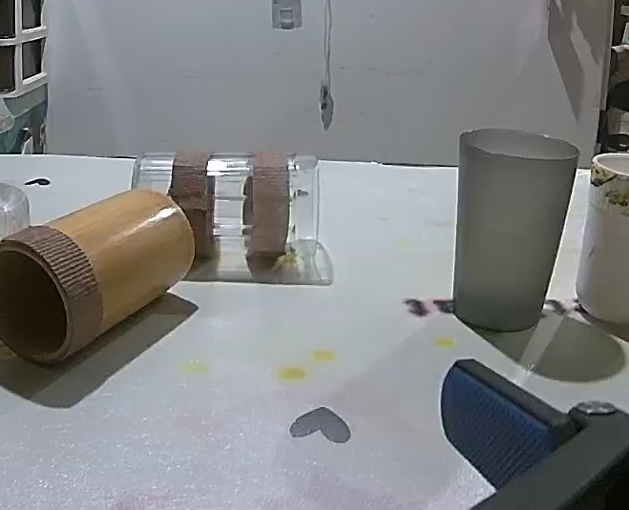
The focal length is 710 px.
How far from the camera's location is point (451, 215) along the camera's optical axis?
0.638 meters

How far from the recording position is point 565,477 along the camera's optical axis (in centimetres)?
8.3

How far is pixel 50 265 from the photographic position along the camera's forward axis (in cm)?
33.2

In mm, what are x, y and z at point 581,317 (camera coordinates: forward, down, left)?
(454, 44, -180)

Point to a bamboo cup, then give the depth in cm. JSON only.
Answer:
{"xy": [87, 276], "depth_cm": 34.8}

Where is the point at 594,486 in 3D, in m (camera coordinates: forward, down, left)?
(0.083, 0.029, -0.036)

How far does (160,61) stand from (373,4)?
418mm

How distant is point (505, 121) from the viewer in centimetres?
136.7

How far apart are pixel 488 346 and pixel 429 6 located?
1019 millimetres

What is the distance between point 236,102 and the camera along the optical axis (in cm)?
133.2

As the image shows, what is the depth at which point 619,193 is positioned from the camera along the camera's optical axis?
0.406 m

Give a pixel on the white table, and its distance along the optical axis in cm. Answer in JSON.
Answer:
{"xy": [209, 458], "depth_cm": 30.5}

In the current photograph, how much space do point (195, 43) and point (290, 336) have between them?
0.999m

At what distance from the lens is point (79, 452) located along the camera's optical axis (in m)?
0.297

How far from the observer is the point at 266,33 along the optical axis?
1.289 m

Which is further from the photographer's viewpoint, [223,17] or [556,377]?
[223,17]

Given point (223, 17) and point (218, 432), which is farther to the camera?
point (223, 17)

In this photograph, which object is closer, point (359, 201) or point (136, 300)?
point (136, 300)

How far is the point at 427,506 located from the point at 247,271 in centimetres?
25.2
